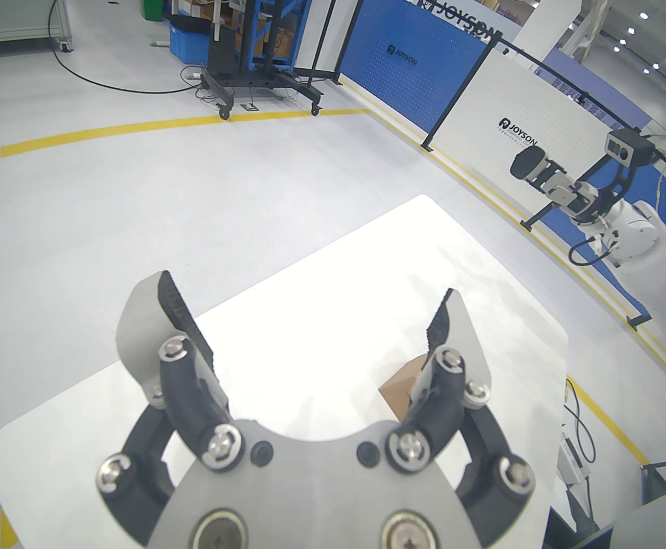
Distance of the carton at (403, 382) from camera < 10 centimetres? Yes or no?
No
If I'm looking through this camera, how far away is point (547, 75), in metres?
Roughly 1.971 metres from the viewpoint.
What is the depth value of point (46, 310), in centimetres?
About 76.2 centimetres from the camera.
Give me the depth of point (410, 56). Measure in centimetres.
255.0 centimetres, roughly.
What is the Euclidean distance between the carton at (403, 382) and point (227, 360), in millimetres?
They're about 228 millimetres apart.
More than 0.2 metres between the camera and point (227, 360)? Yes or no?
Yes
